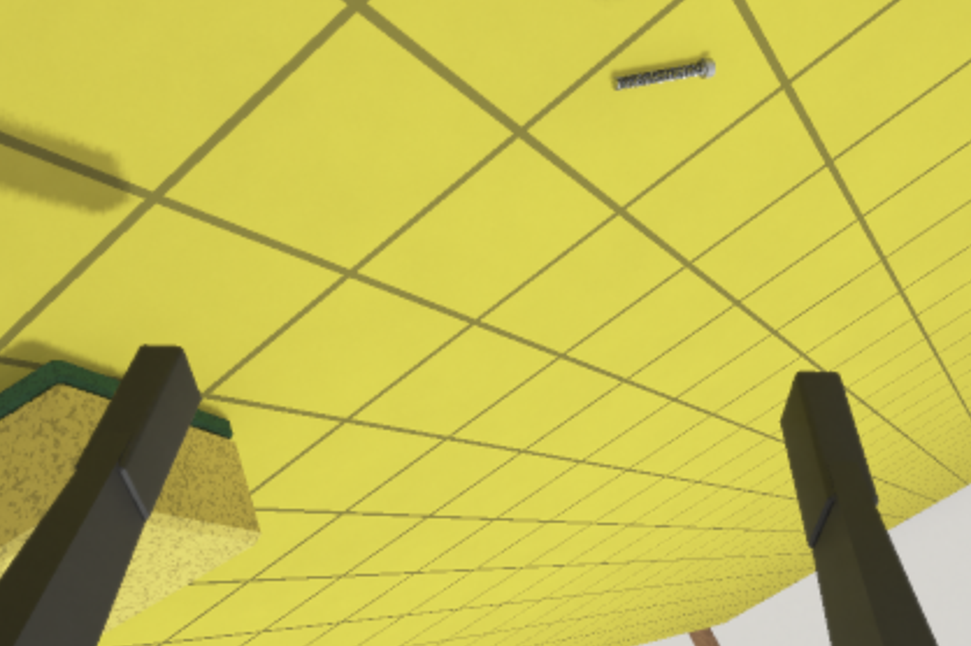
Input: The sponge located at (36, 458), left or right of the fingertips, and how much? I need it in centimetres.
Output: 9.8 centimetres left
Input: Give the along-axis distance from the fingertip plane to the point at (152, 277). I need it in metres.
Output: approximately 0.035 metres
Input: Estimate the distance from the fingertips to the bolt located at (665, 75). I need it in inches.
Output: approximately 3.5 inches
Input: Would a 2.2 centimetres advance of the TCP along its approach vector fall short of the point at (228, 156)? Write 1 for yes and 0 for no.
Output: 1
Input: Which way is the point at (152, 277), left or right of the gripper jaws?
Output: left
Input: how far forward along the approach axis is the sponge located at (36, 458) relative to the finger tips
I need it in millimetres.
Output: approximately 7 millimetres
